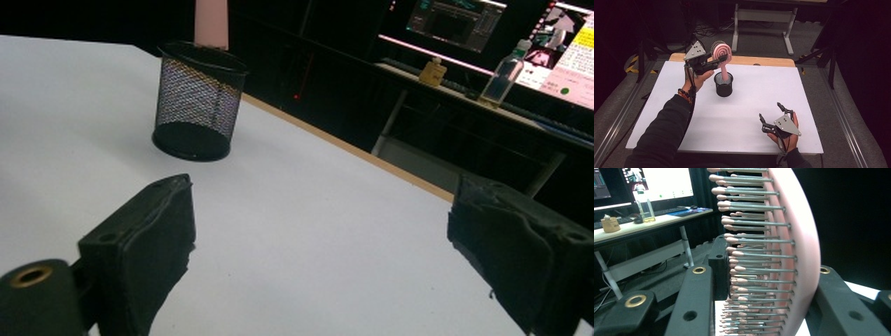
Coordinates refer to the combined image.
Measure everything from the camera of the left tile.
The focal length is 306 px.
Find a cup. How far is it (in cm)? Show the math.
Position in the image: (196, 105)
Endpoints: (158, 94), (238, 112)
Span in pixels = sqrt((238 - 158)^2 + (112 - 94)^2) = 82 px
Real span: about 7.6 cm
Depth = focal length * real span / span in pixels = 306 * 7.6 / 82 = 28.4 cm
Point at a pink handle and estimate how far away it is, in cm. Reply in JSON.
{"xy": [212, 23], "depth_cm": 25.0}
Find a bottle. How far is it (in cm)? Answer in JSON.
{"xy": [506, 73], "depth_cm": 114.6}
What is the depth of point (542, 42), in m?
1.32
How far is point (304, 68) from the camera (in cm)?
194.7
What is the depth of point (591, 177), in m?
1.68
